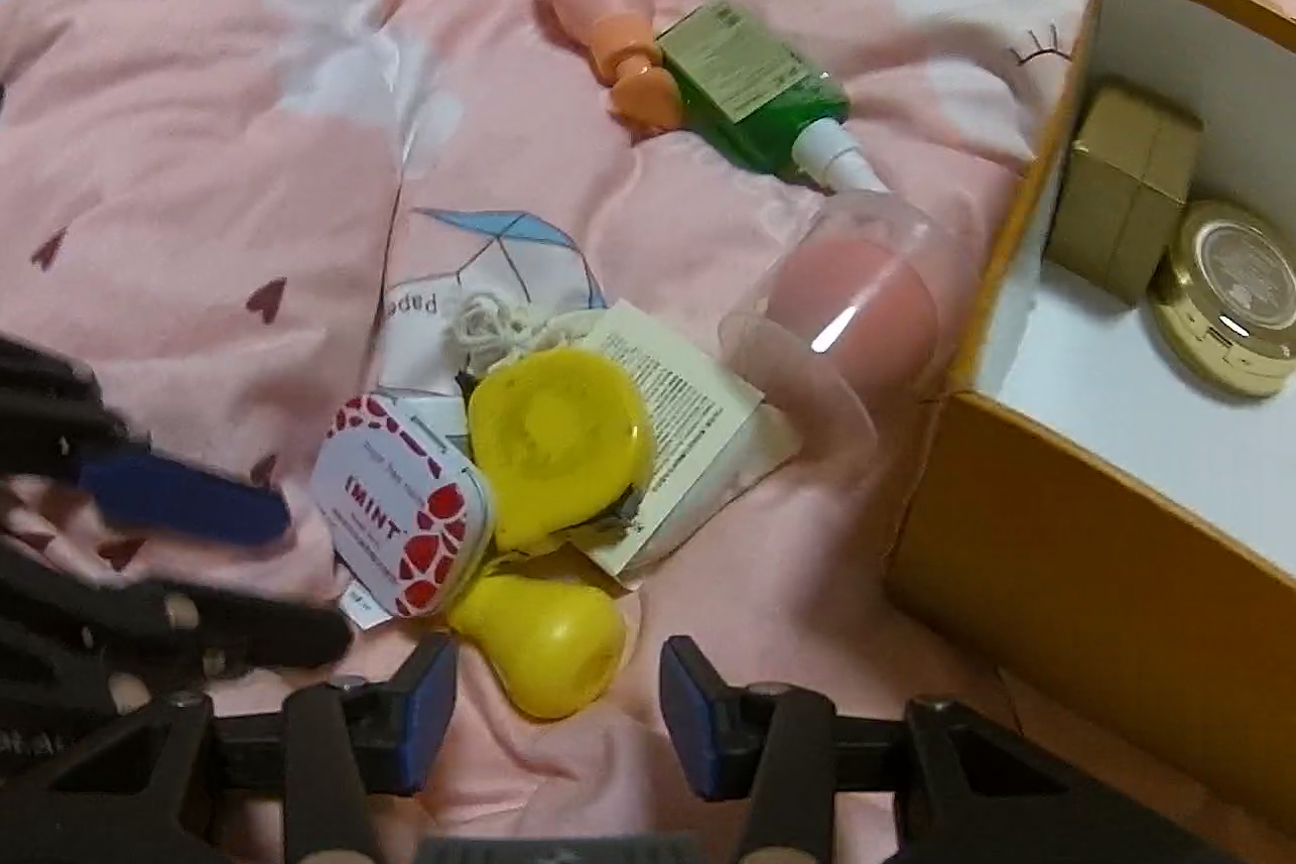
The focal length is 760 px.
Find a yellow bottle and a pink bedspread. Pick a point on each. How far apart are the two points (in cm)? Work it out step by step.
Yellow bottle: at (552, 641), depth ≈ 19.5 cm
Pink bedspread: at (283, 64), depth ≈ 24.7 cm
Offset in the image plane ≈ 22.8 cm
Depth offset = 24.7 − 19.5 = 5.2 cm
Distance = √(offset in the image plane² + depth offset²) = √(22.8² + 5.2²) = 23.4 cm
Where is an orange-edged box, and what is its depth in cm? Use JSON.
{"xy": [1157, 546], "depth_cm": 9.9}
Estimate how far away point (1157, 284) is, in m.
0.214
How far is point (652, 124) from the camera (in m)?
0.280
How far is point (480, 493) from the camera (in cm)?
19.8
